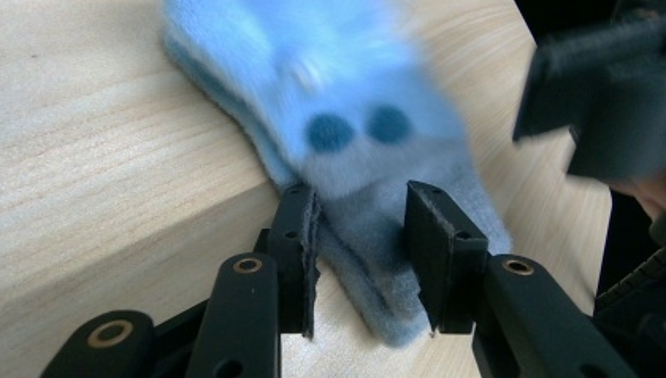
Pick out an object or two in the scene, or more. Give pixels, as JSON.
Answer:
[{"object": "glove", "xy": [344, 94]}]

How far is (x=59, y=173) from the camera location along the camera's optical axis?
7.9 cm

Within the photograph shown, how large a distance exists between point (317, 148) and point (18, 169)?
2.71 inches

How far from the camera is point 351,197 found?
0.098m

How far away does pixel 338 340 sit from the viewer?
111 millimetres

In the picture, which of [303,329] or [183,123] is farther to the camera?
[183,123]

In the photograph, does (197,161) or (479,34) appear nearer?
(197,161)

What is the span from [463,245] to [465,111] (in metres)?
0.163

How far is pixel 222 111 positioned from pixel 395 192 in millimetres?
57

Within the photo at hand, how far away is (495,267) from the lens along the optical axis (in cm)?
6.9

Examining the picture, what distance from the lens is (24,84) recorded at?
3.13 inches

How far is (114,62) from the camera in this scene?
9.3 cm

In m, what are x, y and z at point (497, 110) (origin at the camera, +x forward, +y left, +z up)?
(0.241, -0.115, 0.055)

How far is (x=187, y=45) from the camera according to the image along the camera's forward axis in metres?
0.088

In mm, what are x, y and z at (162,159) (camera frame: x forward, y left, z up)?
(94, 47, 8)

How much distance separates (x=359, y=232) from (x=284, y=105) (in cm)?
4.1

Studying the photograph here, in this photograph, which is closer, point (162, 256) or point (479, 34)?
point (162, 256)

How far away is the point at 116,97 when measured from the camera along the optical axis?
9.1 centimetres
